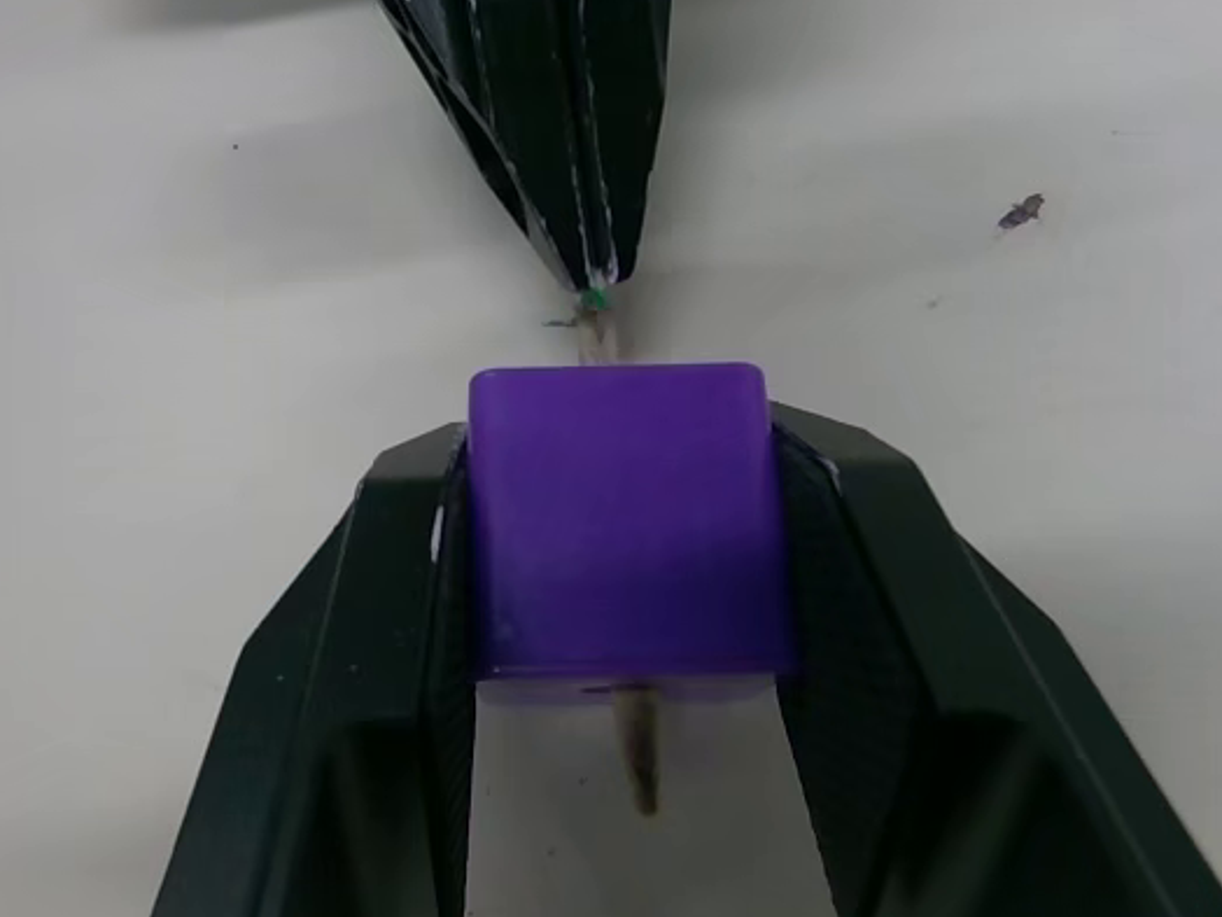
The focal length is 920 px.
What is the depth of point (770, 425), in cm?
8.4
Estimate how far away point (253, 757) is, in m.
0.058
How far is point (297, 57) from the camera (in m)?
0.141
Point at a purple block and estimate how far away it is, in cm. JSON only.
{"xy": [621, 516], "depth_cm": 7.9}
